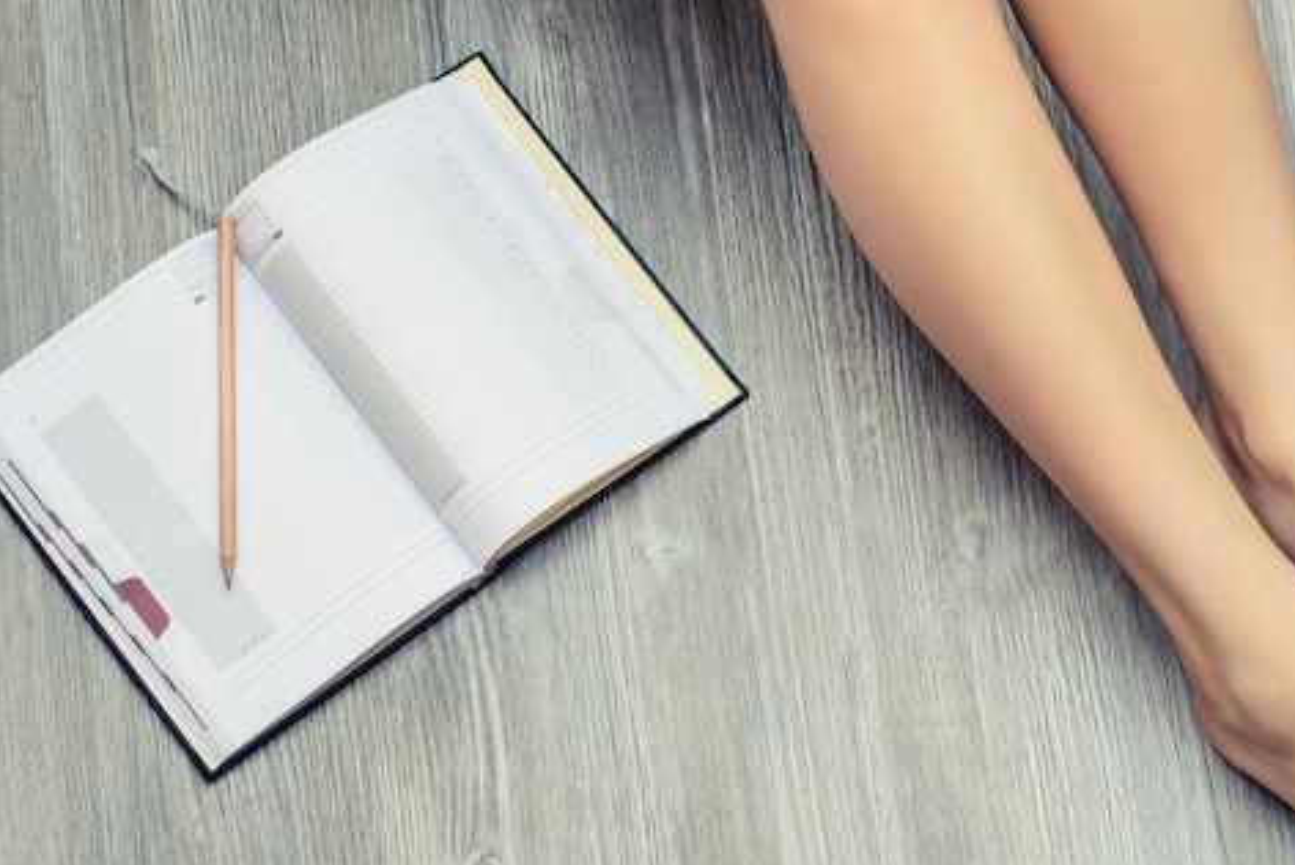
depth of the open notebook at (x=341, y=405)
[A] 1.32 metres
[B] 2.53 metres
[C] 4.88 metres
A
how far is it the open notebook at (x=341, y=405) to the notebook page at (x=163, y=484)
[A] 0.05 metres
[B] 0.09 metres
B
What's the z-distance of the notebook page at (x=163, y=484) from the camera?
[A] 2.83 metres
[B] 1.31 metres
B
Please tell me the depth of the wooden pencil at (x=229, y=396) as seen from the camera.
[A] 1.31 metres
[B] 0.80 metres
A
depth of the spot at pixel (x=761, y=580)
[A] 2.67 metres
[B] 1.32 metres
[C] 5.39 metres
B
What is the Euclidean distance between the wooden pencil at (x=229, y=396) and the spot at pixel (x=761, y=580)?
[A] 0.26 metres
[B] 0.48 metres
[C] 0.90 metres
[D] 0.14 metres
A
Compute the depth of the spot at pixel (x=947, y=83) in camera coordinates.
[A] 0.59 metres
[B] 2.25 metres
[C] 1.15 metres
[D] 0.30 metres
C
How far away does the spot at pixel (x=1236, y=355) sit from the point where this was shot?
[A] 1.23 metres
[B] 0.76 metres
[C] 0.47 metres
[D] 1.97 metres
A
